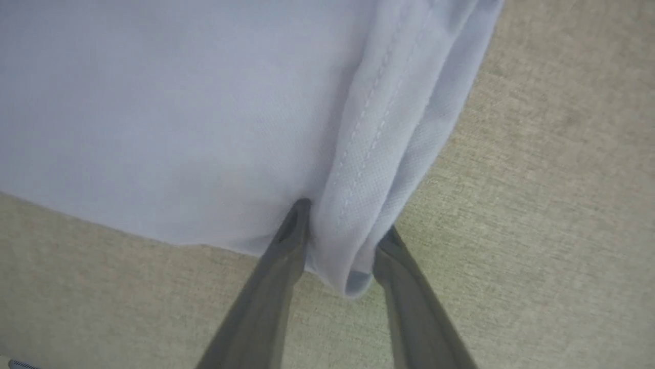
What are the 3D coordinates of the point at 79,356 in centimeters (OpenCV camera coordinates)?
(-11.2, 7.7, 10.6)

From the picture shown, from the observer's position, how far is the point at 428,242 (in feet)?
0.30

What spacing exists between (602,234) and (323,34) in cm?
12.8

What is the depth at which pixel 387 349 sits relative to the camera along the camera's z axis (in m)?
0.11

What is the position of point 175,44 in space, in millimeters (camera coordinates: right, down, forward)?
(-50, -46, 81)

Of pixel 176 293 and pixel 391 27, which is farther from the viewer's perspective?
pixel 176 293

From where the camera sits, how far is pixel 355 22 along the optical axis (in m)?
0.08

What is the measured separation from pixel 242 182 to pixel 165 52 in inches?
1.97

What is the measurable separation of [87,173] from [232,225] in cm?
5.6

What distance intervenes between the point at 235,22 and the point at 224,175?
2.01 inches

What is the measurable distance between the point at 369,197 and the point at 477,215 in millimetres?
41

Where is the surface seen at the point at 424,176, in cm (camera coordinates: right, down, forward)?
(3.5, -0.3, 9.0)

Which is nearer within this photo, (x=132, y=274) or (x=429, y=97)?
(x=429, y=97)

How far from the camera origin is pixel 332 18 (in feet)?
0.26

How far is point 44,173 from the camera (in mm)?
91

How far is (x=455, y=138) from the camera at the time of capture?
87mm

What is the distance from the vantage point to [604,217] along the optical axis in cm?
9.2

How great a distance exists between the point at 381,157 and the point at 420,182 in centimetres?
1.9

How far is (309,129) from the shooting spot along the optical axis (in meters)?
0.09

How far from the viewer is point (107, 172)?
9.1cm
